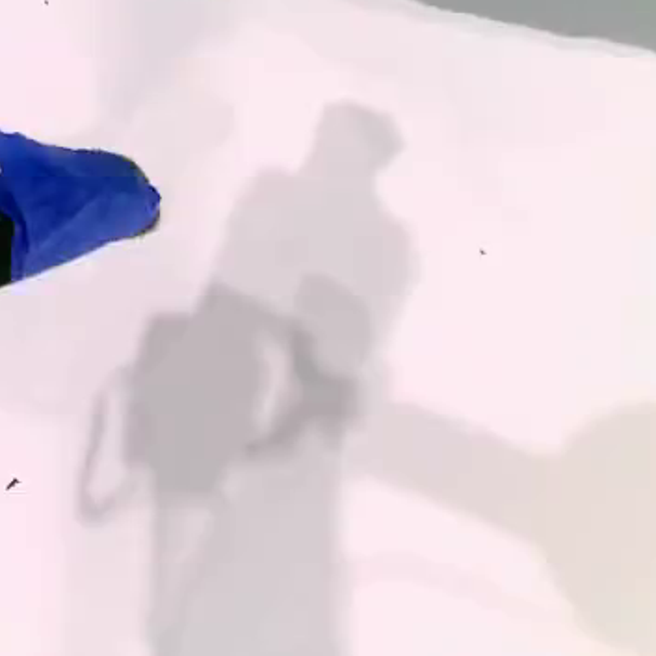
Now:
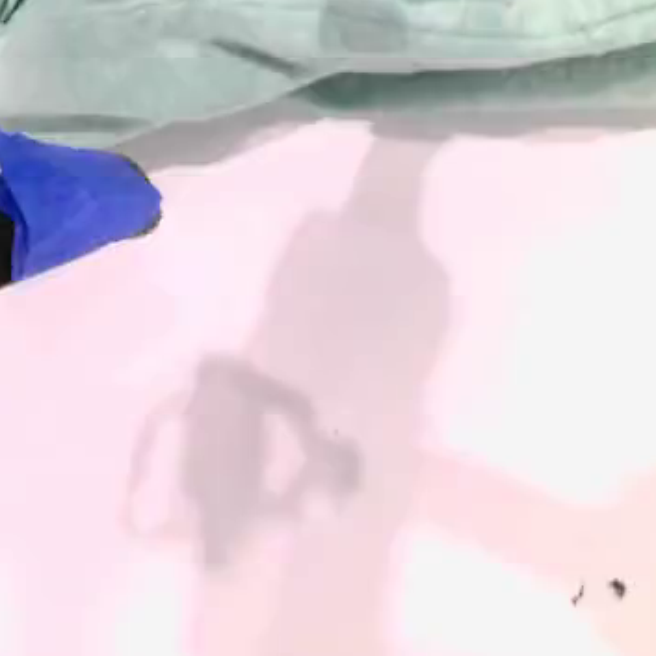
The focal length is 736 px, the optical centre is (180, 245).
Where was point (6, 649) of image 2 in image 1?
[13, 566]
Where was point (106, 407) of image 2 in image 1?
[177, 278]
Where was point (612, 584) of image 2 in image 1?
out of view
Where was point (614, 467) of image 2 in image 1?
out of view
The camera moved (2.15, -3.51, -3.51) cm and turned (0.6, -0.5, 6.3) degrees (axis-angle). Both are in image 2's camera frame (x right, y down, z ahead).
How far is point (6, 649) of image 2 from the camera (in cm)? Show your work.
Match in image 1: (13, 566)
Lens distortion: small
With the camera's turn undone = (13, 566) rotated by (-0.6, 0.5, -6.3) degrees = (56, 591)
Parallax in y = 591 − 649 = -58 px
Pixels from centre = 591 − 245 = 346 px
Depth = (focal length × move down − pixels from centre × move ahead) / parallax = (736 × (-3.51) − 346 × (-3.51)) / (-58) = (-2583.36 − (-1214.46)) / (-58) = -1368.9 / (-58) = 23.6 cm
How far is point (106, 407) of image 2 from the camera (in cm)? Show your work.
Match in image 1: (177, 278)
Lens distortion: small
With the camera's turn undone = (177, 278) rotated by (-0.6, 0.5, -6.3) degrees = (187, 285)
Parallax in y = 285 − 407 = -122 px
Pixels from centre = 285 − 245 = 40 px
Depth = (focal length × move down − pixels from centre × move ahead) / parallax = (736 × (-3.51) − 40 × (-3.51)) / (-122) = (-2583.36 − (-140.4)) / (-122) = -2442.96 / (-122) = 20.0 cm
